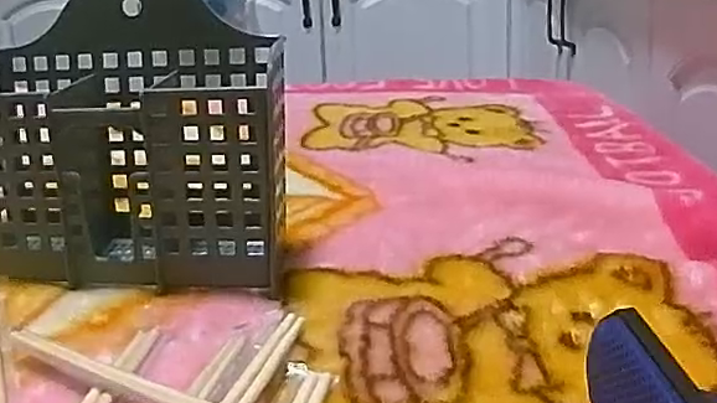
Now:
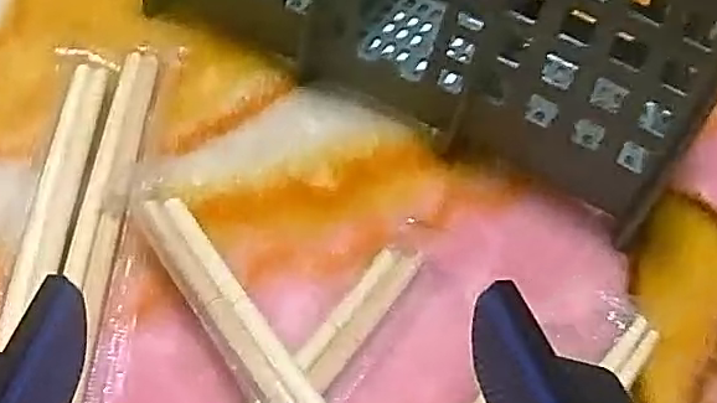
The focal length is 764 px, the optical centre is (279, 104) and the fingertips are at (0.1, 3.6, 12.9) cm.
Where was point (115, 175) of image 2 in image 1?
out of view
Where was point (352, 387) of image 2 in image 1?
[143, 377]
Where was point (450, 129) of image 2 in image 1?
[158, 281]
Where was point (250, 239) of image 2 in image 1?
[71, 345]
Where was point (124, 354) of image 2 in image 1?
[21, 400]
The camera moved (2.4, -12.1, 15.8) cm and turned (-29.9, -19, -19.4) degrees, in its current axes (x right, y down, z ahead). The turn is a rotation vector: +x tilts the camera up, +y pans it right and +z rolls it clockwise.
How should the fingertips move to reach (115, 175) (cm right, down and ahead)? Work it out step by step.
Same point in image 1: out of view, so can't triangulate
Depth ≈ 19.7 cm
Right of the camera = (x - centre x) * depth / focal length = (115 - 279) * 19.7 / 764 = -4.2 cm
Down from the camera = (y - centre y) * depth / focal length = (175 - 104) * 19.7 / 764 = 1.8 cm
Offset = (right, down, depth) - fingertips = (-4.2, 1.8, 19.7) - (0.1, 3.6, 12.9) = (-4.3, -1.8, 6.8) cm
If I closed now, would that point be between the fingertips? no
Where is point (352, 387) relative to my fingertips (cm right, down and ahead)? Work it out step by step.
Same point in image 1: (143, 377)
Lens distortion: significant, but it mostly cancels in the depth
Without the rotation = (143, 377) rotated by (29.9, 19, 19.4) degrees = (388, -46)
Parallax in y = -46 - 387 = -433 px
Pixels from centre = -46 - 104 = -150 px
Depth = (focal length * move down - pixels from centre * move ahead) / parallax = (764 * (-12.1) - (-150) * 15.8) / (-433) = (-9244.4 - (-2370)) / (-433) = -6874.4 / (-433) = 15.9 cm
Right of the camera ≈ 1.6 cm
Down from the camera ≈ 6.2 cm
Offset = (right, down, depth) - fingertips = (1.6, 6.2, 15.9) - (0.1, 3.6, 12.9) = (1.5, 2.6, 3.0) cm
If I closed now, would that point be between the fingertips? no
